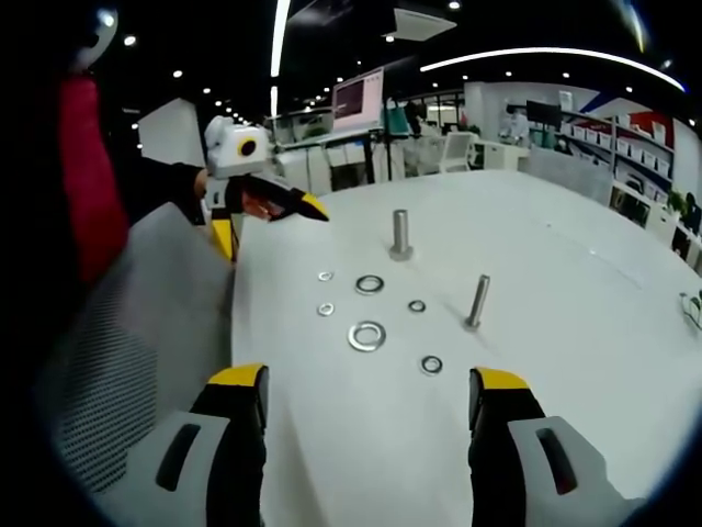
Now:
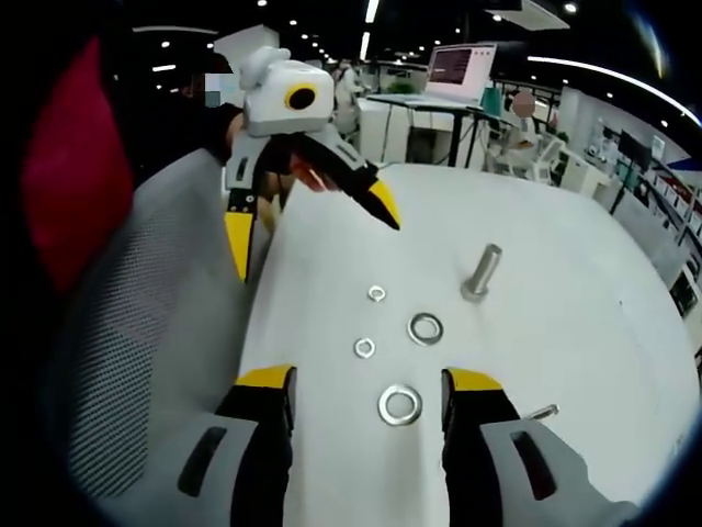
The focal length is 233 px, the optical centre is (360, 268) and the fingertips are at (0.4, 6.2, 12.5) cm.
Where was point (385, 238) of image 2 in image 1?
[323, 241]
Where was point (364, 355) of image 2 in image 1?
[327, 313]
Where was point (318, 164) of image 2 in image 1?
[262, 195]
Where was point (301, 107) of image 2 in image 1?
[248, 153]
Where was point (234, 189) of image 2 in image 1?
[214, 209]
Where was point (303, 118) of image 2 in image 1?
[250, 162]
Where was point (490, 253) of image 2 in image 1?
[398, 215]
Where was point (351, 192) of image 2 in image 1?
[290, 207]
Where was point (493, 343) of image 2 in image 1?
[427, 279]
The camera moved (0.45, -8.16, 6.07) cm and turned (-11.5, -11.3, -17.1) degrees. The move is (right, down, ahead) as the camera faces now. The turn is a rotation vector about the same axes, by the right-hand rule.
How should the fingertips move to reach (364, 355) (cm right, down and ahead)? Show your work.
Same point in image 1: (327, 313)
Lens distortion: small
Corrected for the turn = (327, 313) rotated by (11.5, 11.3, 17.1) degrees = (368, 261)
Parallax in y = 261 - 355 = -94 px
Pixels from centre = 261 - 268 = -7 px
Depth = (focal length * move down - pixels from centre * move ahead) / parallax = (233 * (-8.16) - (-7) * 6.07) / (-94) = (-1901.28 - (-42.49)) / (-94) = -1858.79 / (-94) = 19.8 cm
Right of the camera ≈ 0.4 cm
Down from the camera ≈ 7.7 cm
From the fingertips = (right, down, depth) - fingertips = (0.4, 7.7, 19.8) - (0.4, 6.2, 12.5) = (0.0, 1.5, 7.3) cm
Between the fingers? no
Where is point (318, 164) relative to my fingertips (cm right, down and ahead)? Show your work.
Same point in image 1: (262, 195)
Lens distortion: too large to triangulate
Estimated depth ≈ 20.8 cm
Right of the camera ≈ -4.0 cm
Down from the camera ≈ -10.1 cm
From the fingertips = (right, down, depth) - fingertips = (-4.0, -10.1, 20.8) - (0.4, 6.2, 12.5) = (-4.4, -16.3, 8.3) cm
Between the fingers? no
